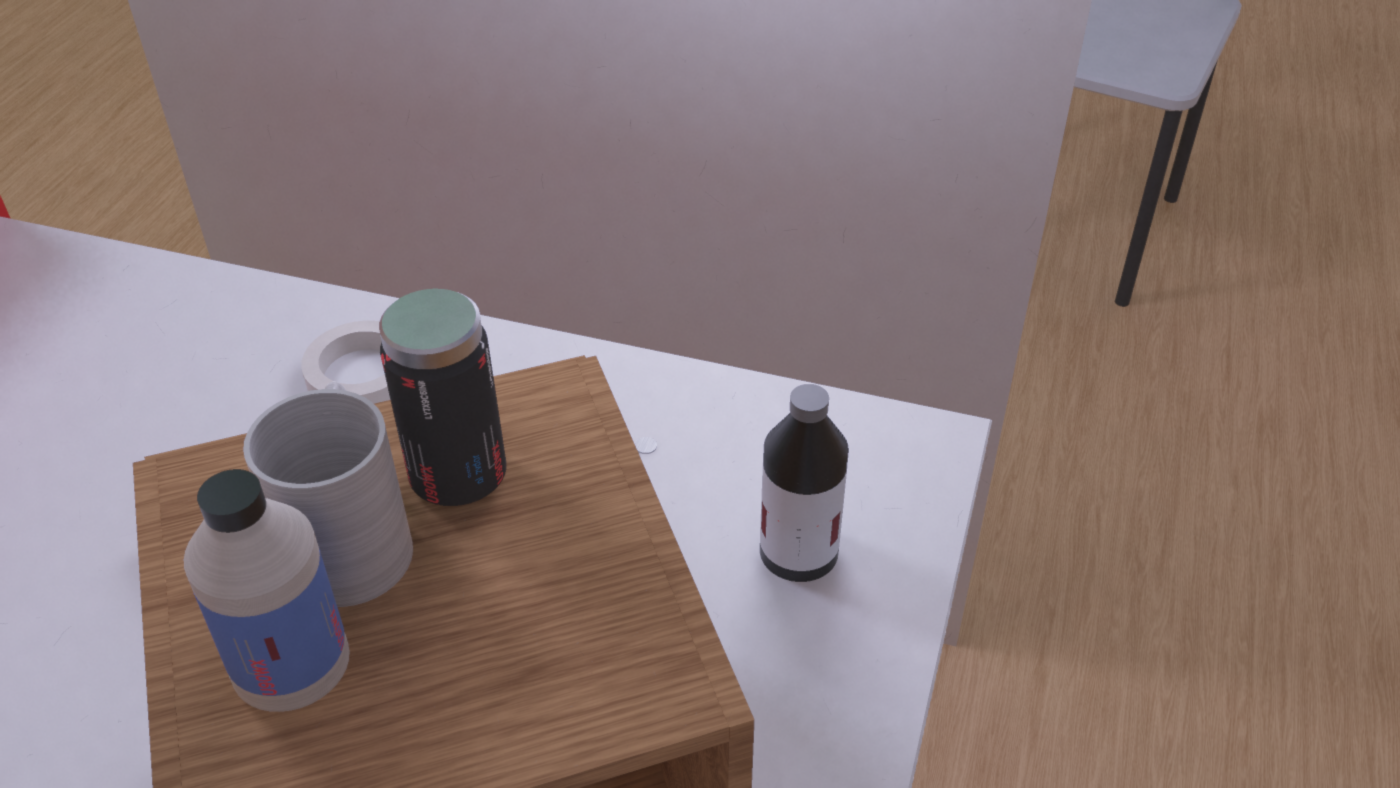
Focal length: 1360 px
At what distance from the camera does the bottle at (265, 595) appear? Roughly is fine. Answer in a sentence.
Its depth is about 26in.
Which is further off, the jar at (443, 396) or the coin at (646, 445)? Answer in a sentence.
The coin is farther.
Depth-wise, which is further back, the spot at (1304, 33) or the spot at (459, 376)? Answer in a sentence.
The spot at (1304, 33), it's more distant.
